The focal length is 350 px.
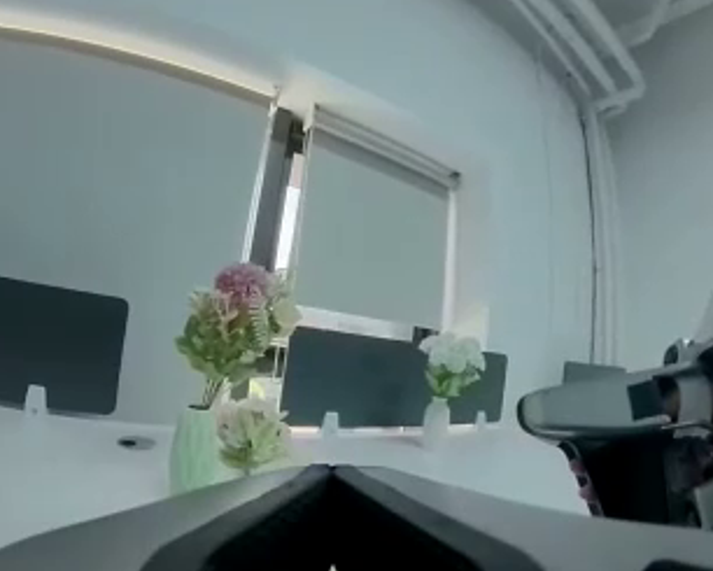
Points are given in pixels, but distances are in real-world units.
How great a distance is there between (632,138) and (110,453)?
298.4cm

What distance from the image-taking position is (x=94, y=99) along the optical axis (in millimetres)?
734

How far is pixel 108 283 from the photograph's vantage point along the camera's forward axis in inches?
28.77

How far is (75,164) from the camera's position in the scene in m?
0.704

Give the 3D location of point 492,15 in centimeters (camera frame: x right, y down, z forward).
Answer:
(76.6, -147.4, 161.5)

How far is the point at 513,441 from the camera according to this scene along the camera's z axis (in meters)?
0.905

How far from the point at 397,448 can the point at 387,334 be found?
543mm

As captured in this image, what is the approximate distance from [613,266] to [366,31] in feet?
6.066

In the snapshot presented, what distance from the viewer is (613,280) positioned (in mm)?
1856

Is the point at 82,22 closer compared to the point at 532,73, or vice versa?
the point at 82,22

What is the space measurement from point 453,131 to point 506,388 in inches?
39.31

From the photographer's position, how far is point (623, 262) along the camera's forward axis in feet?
6.355

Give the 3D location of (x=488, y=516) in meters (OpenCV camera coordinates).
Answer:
(0.032, 0.054, 0.073)

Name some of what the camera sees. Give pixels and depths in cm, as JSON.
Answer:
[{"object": "vase", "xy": [192, 446], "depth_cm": 35.7}]

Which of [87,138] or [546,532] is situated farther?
[87,138]

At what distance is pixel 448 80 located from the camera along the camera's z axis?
1.286 m

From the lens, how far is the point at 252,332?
40.6 centimetres

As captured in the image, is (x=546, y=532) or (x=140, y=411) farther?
(x=140, y=411)
